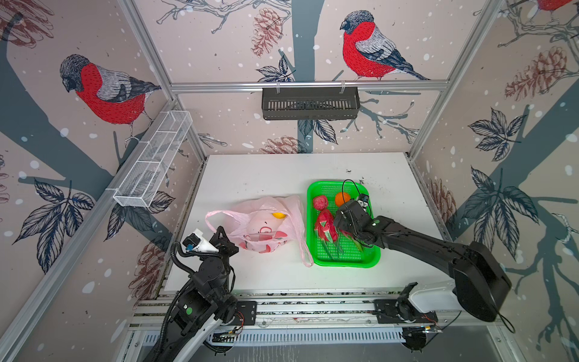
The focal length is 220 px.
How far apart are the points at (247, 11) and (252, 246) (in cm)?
83.7
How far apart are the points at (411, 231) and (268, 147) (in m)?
0.885
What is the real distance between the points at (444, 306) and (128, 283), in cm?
95.2
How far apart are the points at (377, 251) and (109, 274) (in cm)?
86.9
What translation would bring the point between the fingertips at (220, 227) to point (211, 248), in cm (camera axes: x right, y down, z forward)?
0.9, 3.6, -10.4
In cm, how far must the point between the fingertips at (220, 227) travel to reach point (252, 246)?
12.9
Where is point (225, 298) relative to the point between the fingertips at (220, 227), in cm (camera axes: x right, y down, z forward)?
3.8, 19.5, -7.0
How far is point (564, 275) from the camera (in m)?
0.547
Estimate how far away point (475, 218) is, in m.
0.823
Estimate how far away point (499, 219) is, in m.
0.722
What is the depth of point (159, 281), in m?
0.868
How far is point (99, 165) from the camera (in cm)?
64.6
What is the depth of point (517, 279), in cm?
66.5
